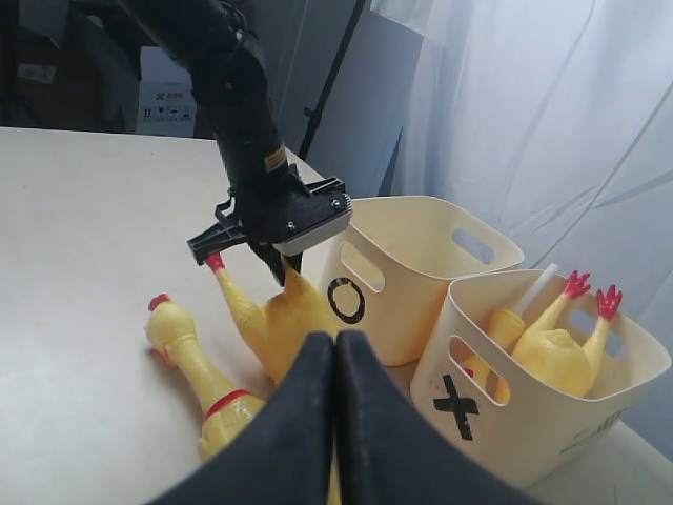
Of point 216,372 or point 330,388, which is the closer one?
point 330,388

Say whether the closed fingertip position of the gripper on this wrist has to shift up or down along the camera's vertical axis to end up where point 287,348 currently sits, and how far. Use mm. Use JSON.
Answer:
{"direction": "down", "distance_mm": 81}

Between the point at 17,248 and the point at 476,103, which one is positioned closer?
the point at 17,248

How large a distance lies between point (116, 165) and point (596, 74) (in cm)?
78.2

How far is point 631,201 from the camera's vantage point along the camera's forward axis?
789 millimetres

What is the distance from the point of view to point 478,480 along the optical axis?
0.208ft

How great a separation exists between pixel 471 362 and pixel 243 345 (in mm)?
247

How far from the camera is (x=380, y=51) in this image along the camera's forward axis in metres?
1.330

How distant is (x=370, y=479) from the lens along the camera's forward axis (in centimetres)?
6.4

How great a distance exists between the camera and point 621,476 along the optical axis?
1.937 feet

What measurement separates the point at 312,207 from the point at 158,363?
0.778 ft

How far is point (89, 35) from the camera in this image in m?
1.966

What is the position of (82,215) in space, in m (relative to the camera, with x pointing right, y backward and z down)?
(-0.341, -0.706, -0.021)

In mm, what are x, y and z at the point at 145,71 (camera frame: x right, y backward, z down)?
(-591, -1628, -497)

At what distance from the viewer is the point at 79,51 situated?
78.47 inches

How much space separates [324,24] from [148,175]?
104.6 centimetres

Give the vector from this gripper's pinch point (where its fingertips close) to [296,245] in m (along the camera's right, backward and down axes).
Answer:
(-0.032, -0.316, -0.019)

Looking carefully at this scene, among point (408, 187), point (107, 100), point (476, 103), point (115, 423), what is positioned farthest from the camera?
point (107, 100)

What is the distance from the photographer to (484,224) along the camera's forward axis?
0.749m

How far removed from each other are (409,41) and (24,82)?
4.745 ft

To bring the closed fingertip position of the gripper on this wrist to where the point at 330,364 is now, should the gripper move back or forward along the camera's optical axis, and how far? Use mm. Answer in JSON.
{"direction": "back", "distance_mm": 21}

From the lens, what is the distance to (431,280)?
55.2 centimetres

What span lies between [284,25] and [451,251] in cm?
138.3

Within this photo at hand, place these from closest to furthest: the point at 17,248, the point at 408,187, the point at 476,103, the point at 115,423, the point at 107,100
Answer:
1. the point at 115,423
2. the point at 17,248
3. the point at 476,103
4. the point at 408,187
5. the point at 107,100

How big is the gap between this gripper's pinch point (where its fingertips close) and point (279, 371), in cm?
40.3

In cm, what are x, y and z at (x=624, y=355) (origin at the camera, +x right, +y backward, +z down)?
(34.0, -61.4, 14.6)

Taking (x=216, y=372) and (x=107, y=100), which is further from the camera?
(x=107, y=100)
